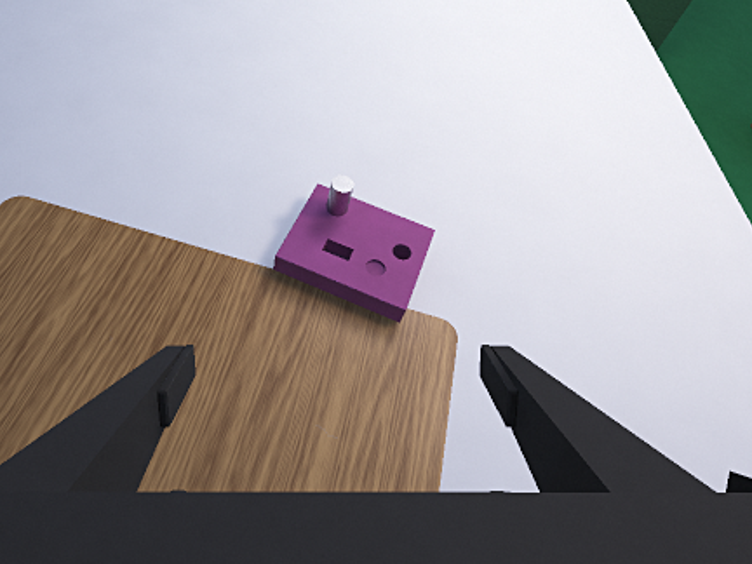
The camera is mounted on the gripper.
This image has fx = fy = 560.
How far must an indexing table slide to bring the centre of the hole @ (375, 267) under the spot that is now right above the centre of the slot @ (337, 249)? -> 34 mm
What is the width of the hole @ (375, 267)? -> 16 mm
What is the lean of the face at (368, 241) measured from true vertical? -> 90 deg
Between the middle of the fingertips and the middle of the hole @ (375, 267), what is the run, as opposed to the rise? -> 207 mm
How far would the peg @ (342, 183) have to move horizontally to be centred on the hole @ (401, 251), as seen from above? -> 68 mm
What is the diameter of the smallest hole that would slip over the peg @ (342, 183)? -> 19 mm
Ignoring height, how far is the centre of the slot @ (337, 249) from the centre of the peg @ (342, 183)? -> 45 mm
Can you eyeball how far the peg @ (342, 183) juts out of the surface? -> 31 mm
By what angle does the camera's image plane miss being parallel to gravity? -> 55 deg
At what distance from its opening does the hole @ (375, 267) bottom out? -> 4 mm
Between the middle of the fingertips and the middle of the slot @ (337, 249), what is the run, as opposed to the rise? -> 214 mm
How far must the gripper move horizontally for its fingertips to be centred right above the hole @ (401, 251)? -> 233 mm
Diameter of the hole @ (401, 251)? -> 16 mm
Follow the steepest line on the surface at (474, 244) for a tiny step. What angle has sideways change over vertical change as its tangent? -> 90 deg
